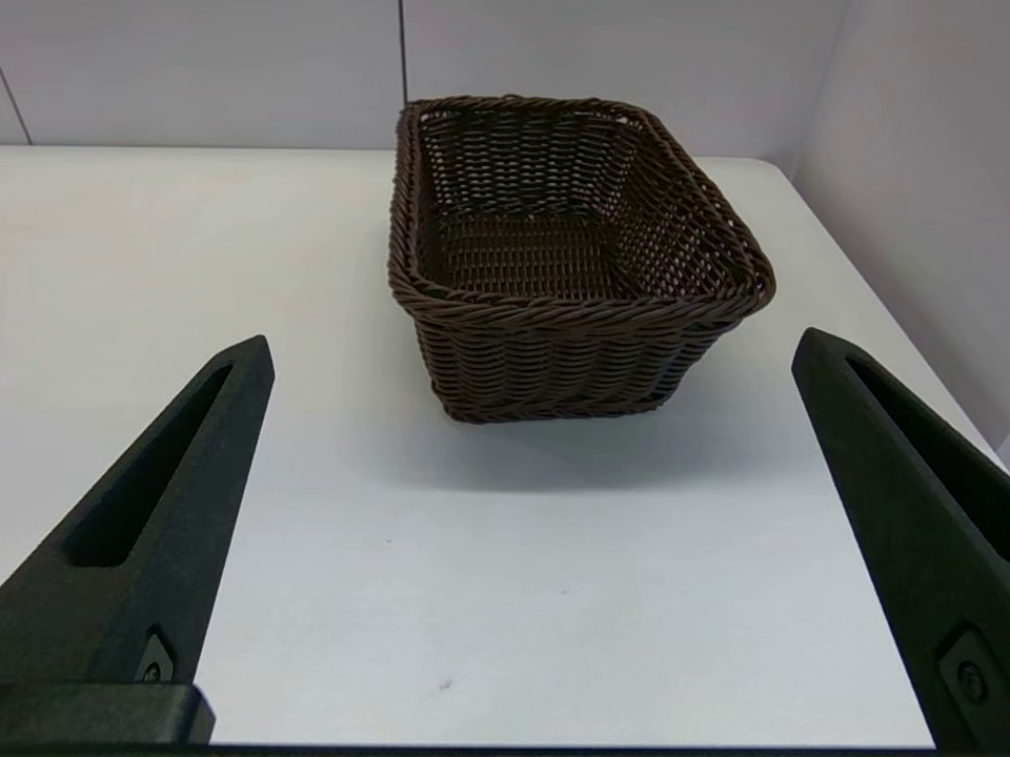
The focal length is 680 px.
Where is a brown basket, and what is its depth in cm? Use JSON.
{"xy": [578, 264], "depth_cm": 52.4}
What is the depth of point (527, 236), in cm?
55.8
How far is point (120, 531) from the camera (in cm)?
8.4
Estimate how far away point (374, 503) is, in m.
0.345
